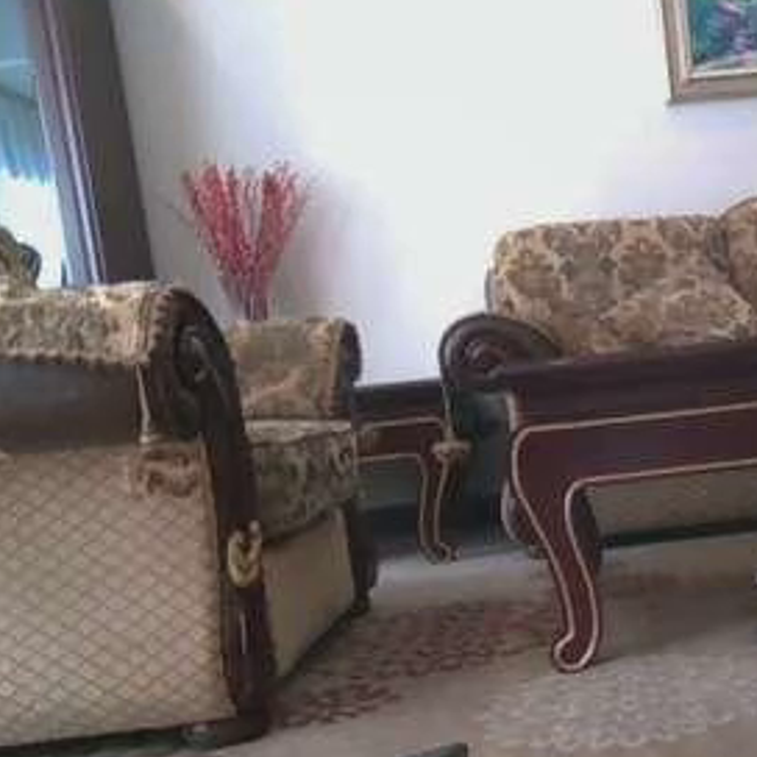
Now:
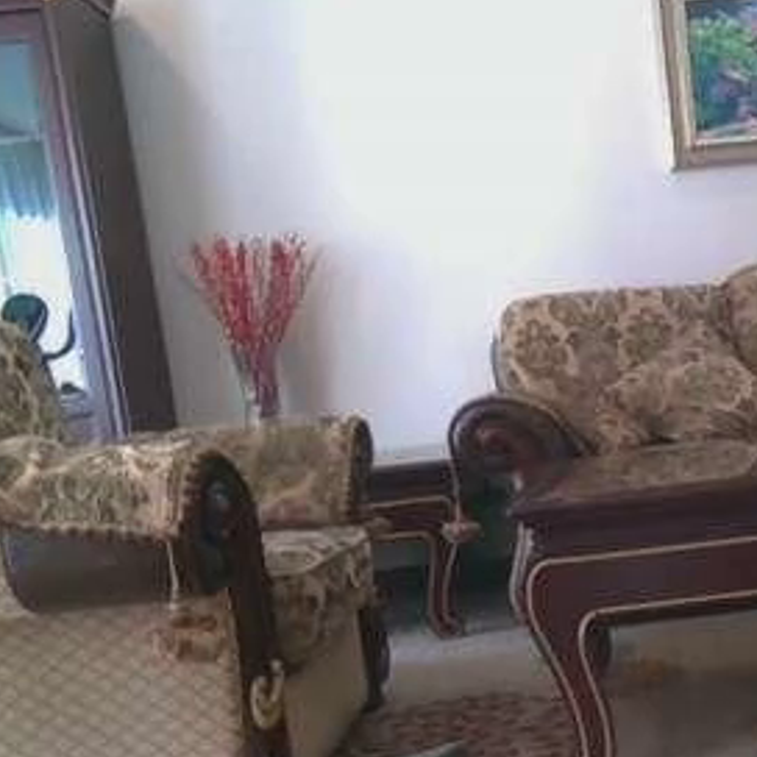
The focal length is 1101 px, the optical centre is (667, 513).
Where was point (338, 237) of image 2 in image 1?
[331, 174]
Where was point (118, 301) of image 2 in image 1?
[107, 232]
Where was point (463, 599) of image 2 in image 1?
[455, 531]
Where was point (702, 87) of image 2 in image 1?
[698, 19]
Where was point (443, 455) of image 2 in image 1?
[435, 374]
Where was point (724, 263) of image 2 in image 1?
[721, 197]
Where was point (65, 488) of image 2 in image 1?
[33, 316]
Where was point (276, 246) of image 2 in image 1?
[268, 178]
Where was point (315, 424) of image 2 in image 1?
[301, 323]
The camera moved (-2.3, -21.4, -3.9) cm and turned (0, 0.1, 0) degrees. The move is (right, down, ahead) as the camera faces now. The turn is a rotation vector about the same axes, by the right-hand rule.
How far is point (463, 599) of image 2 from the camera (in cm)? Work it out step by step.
Same point in image 1: (455, 531)
Lens distortion: small
Corrected for the turn = (455, 531) rotated by (0, -0.1, 0) degrees = (453, 531)
Disparity in y = 531 − 599 = -68 px
Pixels from centre = 531 − 513 = 18 px
Depth = (focal length × move down − pixels from centre × move ahead) / disparity = (1101 × (-21.4) − 18 × (-3.9)) / (-68) = (-23561.4 − (-70.2)) / (-68) = -23491.2 / (-68) = 345.5 cm
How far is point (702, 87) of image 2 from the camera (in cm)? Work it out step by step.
Same point in image 1: (698, 19)
Lens distortion: small
Corrected for the turn = (698, 19) rotated by (0, -0.1, 0) degrees = (696, 19)
Disparity in y = 19 − 87 = -68 px
Pixels from centre = 19 − 513 = -494 px
Depth = (focal length × move down − pixels from centre × move ahead) / disparity = (1101 × (-21.4) − (-494) × (-3.9)) / (-68) = (-23561.4 − 1926.6) / (-68) = -25488 / (-68) = 374.8 cm
